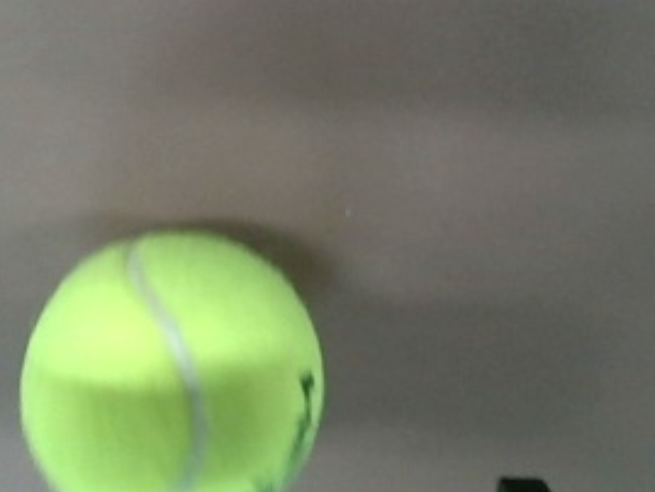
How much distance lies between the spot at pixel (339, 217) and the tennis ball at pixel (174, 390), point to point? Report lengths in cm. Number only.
5.5
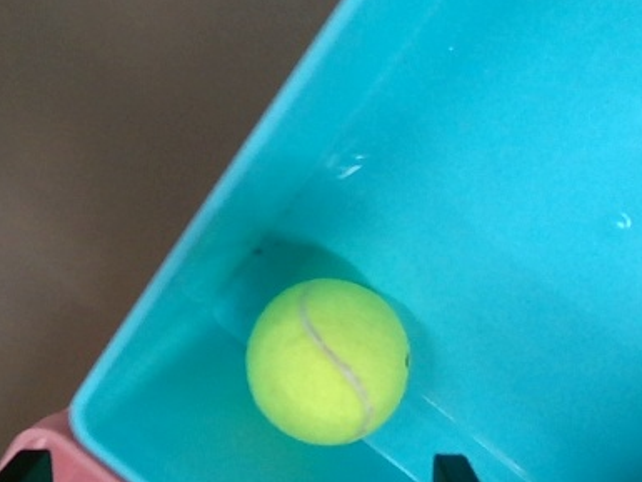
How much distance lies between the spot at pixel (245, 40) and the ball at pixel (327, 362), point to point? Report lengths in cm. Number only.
13.8
